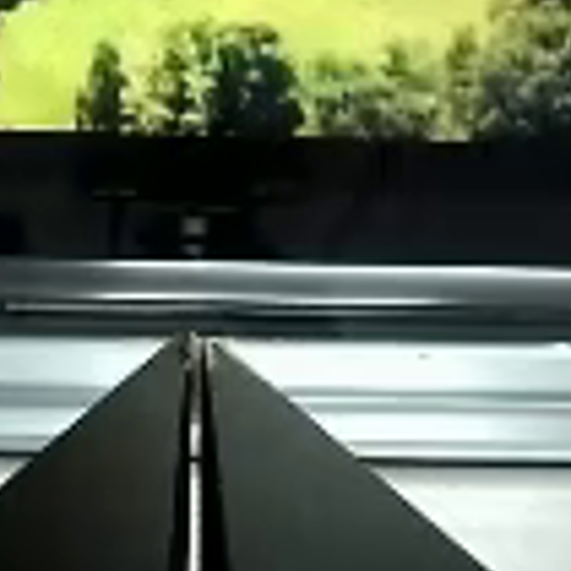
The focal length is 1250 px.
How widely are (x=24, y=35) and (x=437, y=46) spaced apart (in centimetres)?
12.3

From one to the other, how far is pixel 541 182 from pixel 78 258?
14.6cm

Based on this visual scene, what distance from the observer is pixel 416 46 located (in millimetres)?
372

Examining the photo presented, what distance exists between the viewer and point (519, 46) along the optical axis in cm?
37.6

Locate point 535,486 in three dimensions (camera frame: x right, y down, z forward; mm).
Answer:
(80, 65, 415)

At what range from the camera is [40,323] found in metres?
0.392

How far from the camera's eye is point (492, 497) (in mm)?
415

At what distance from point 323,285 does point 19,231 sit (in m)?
0.098

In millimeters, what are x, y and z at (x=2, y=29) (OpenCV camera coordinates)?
(-83, -76, 360)

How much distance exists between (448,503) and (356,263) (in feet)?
0.279

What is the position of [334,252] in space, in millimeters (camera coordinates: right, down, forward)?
(15, -10, 394)

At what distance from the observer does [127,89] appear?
0.369 metres

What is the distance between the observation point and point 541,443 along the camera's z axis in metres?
0.414

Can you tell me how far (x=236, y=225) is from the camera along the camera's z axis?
0.389 meters

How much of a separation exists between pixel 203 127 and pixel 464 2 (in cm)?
8.6

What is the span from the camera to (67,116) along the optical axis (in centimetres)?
37.1

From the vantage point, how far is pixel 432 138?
0.382m

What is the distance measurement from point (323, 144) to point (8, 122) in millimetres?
96
